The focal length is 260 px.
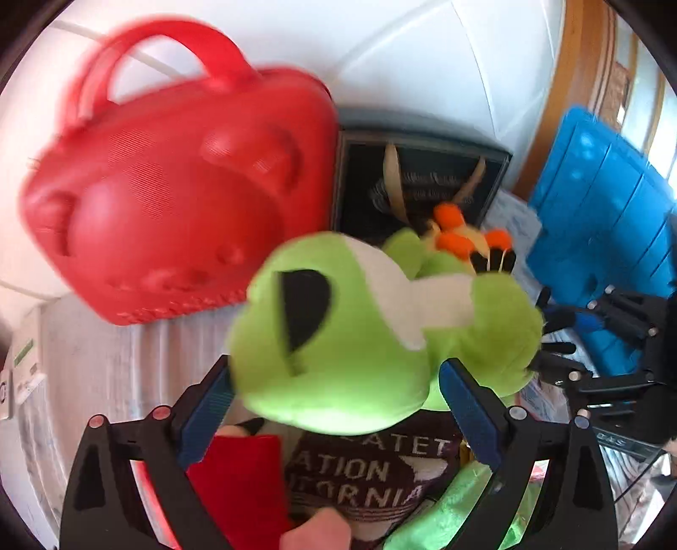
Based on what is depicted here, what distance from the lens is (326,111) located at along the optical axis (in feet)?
0.43

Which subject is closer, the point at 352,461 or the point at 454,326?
the point at 454,326

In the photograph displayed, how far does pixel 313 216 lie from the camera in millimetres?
182

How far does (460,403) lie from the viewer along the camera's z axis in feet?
0.28

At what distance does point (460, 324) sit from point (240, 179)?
14.8cm

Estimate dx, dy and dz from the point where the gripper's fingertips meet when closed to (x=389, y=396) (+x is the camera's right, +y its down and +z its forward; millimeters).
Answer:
(21, 10, -33)

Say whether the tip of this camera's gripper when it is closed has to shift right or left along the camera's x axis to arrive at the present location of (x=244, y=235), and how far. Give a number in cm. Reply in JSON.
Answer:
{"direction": "left", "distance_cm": 6.2}

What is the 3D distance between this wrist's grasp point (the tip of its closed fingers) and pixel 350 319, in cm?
3.3

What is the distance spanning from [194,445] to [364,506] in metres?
0.14

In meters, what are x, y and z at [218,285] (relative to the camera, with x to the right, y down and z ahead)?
(-0.094, 0.000, 0.190)

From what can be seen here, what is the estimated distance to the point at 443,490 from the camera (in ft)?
0.47

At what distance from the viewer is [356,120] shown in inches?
9.20

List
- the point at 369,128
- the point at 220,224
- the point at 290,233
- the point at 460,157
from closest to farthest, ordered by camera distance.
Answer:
the point at 220,224 < the point at 290,233 < the point at 369,128 < the point at 460,157

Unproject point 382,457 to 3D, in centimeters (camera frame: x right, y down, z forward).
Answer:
(3.4, 12.6, 15.9)

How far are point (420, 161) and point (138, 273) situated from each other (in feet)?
0.94

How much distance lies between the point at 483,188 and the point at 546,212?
124 millimetres

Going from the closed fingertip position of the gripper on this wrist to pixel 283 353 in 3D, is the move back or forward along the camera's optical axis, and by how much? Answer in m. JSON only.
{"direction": "back", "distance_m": 0.030}

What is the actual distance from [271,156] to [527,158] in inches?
30.37

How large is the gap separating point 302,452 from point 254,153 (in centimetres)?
21.1

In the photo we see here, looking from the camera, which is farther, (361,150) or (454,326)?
(361,150)

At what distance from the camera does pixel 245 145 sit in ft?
0.40

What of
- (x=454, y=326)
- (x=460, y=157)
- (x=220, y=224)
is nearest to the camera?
(x=454, y=326)

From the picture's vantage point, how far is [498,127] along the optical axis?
0.44 m

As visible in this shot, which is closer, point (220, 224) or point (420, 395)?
point (420, 395)

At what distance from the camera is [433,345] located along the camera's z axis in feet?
0.41

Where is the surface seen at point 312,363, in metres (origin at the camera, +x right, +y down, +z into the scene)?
(-0.009, 0.030, 0.098)

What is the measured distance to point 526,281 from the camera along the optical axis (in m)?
0.33
